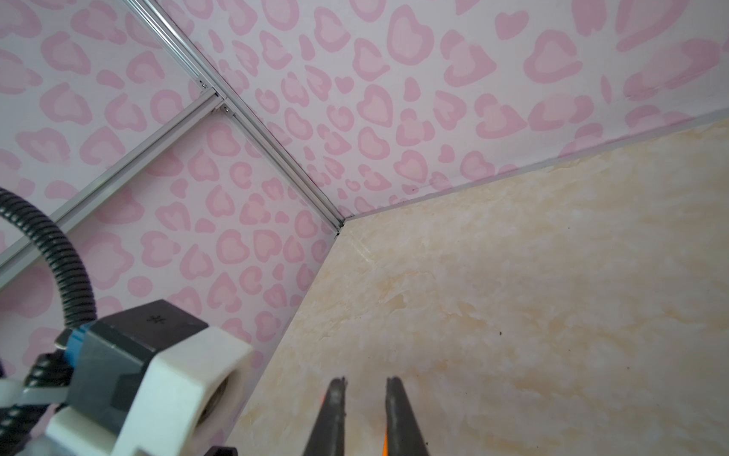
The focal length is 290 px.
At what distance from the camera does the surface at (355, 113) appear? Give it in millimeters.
551mm.
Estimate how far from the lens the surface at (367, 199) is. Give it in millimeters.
713mm.
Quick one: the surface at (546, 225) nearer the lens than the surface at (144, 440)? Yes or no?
No.
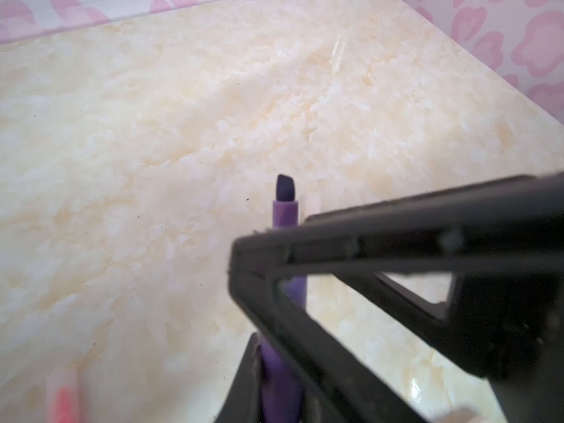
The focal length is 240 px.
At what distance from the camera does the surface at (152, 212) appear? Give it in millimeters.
215mm.
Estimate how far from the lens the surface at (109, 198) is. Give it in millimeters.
214mm.
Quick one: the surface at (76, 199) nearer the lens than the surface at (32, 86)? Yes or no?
Yes.
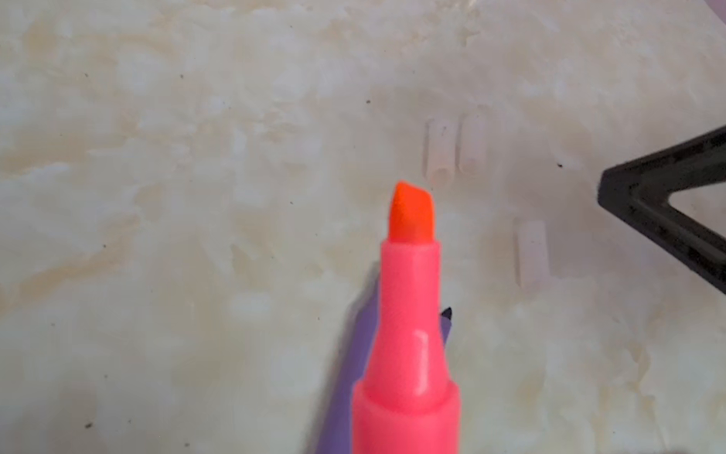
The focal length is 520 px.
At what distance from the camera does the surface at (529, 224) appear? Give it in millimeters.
293mm.
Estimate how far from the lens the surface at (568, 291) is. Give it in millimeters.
278mm.
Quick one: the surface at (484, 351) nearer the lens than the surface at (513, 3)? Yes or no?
Yes.
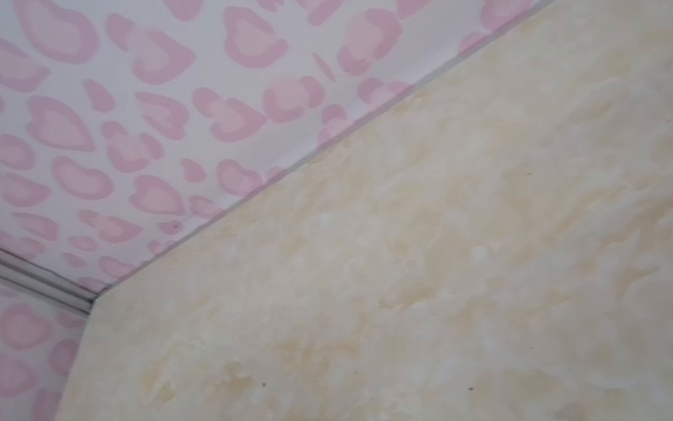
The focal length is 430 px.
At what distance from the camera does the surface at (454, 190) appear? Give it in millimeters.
359mm.
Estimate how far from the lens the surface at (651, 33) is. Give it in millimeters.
316mm.
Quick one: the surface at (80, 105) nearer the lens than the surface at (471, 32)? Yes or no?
No.
